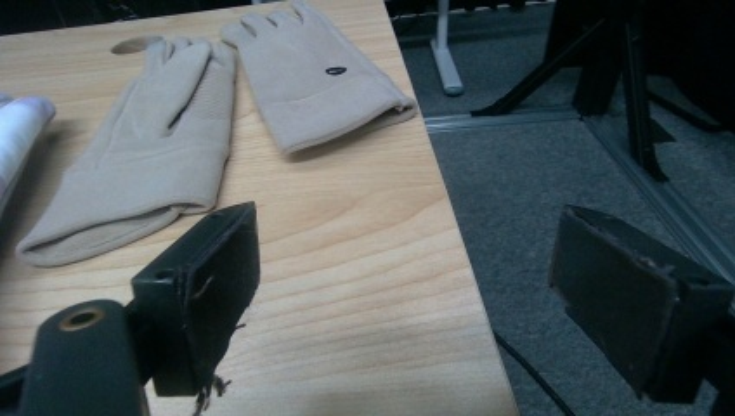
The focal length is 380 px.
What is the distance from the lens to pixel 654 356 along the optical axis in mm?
64

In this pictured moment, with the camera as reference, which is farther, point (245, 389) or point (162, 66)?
point (162, 66)

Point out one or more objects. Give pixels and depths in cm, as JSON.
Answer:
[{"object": "beige gloves", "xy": [137, 169], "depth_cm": 21.1}]

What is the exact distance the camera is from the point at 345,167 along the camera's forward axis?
0.657 ft

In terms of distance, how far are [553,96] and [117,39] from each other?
1.383 m

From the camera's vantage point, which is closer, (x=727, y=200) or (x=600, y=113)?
(x=727, y=200)

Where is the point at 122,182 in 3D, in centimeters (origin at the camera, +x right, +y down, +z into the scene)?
(-13.3, -1.3, 20.3)

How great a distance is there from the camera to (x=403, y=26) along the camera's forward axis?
1989 millimetres

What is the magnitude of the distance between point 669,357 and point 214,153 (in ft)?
0.700

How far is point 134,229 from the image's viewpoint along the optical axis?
0.174 m

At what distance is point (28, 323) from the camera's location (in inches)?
5.82

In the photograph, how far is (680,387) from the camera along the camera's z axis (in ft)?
0.212

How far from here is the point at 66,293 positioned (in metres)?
0.156

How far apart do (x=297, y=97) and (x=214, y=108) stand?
0.186 feet

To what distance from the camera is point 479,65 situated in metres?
1.597

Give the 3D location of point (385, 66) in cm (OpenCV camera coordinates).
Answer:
(1.4, -10.6, 28.2)

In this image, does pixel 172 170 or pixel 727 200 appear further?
pixel 727 200

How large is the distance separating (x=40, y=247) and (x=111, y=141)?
0.088 meters
